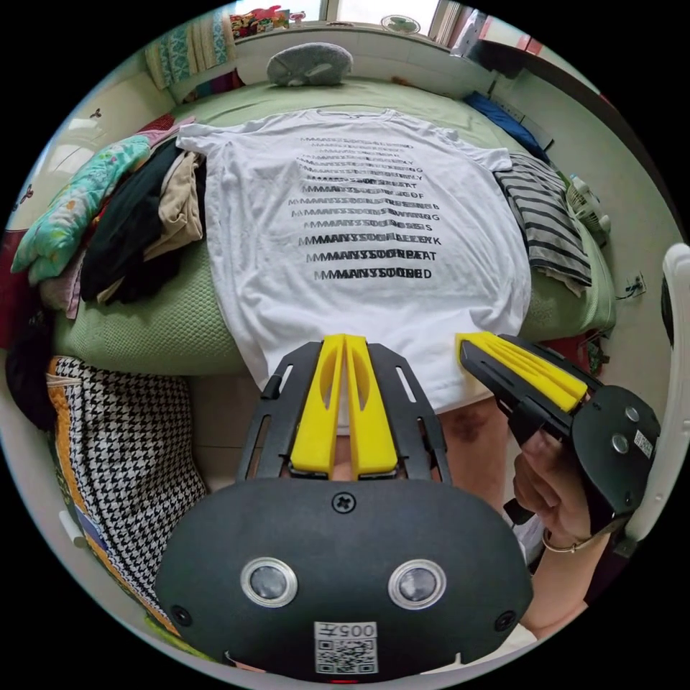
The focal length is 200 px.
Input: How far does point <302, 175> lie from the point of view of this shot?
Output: approx. 278 mm
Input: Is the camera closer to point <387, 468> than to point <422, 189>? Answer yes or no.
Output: yes
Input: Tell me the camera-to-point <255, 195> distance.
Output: approx. 263 mm
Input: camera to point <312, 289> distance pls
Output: approx. 272 mm
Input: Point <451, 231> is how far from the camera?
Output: approx. 288 mm
